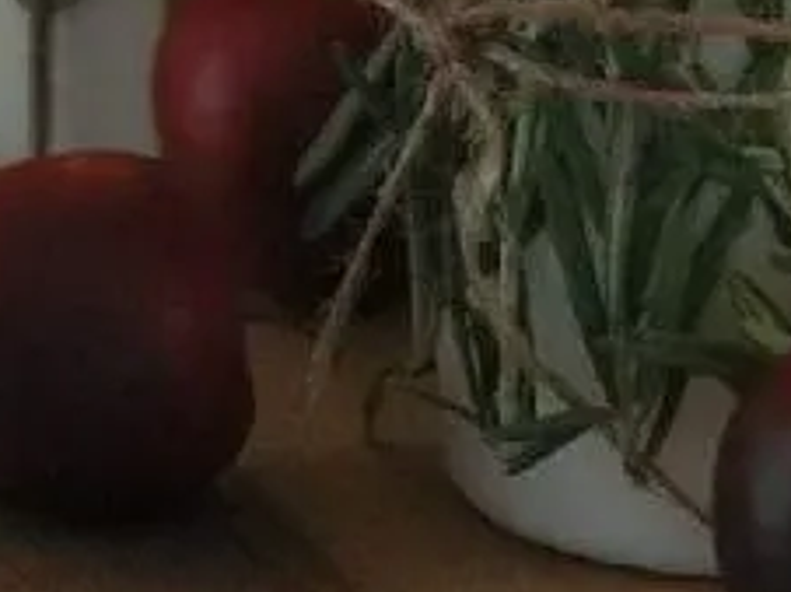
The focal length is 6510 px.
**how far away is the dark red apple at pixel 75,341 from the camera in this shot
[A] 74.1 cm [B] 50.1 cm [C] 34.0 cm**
[A]

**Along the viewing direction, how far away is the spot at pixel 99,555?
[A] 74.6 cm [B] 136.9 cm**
[A]

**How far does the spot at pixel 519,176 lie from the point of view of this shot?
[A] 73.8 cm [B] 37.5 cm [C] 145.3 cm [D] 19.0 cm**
[A]

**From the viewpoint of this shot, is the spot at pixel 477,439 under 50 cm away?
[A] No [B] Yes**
[A]

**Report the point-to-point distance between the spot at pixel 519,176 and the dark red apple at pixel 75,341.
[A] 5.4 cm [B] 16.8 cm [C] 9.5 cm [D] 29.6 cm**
[A]

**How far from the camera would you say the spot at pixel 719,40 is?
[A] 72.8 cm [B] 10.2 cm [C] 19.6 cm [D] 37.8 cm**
[A]

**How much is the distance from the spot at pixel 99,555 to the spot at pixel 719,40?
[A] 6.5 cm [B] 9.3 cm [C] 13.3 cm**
[B]

